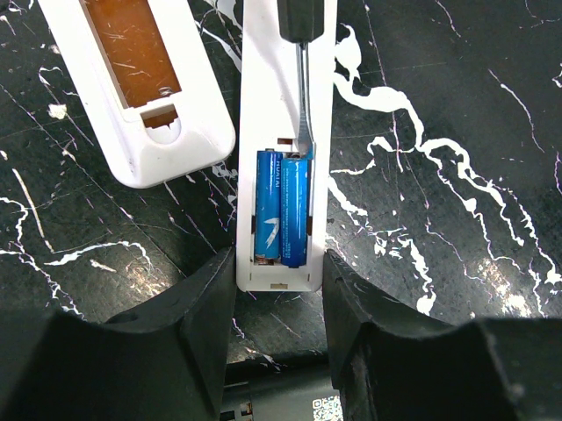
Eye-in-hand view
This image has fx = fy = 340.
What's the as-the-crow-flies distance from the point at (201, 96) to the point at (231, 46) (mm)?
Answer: 35 mm.
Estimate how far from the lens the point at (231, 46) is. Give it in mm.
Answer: 144 mm.
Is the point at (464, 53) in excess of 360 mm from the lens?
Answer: No.
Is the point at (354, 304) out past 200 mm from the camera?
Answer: No.
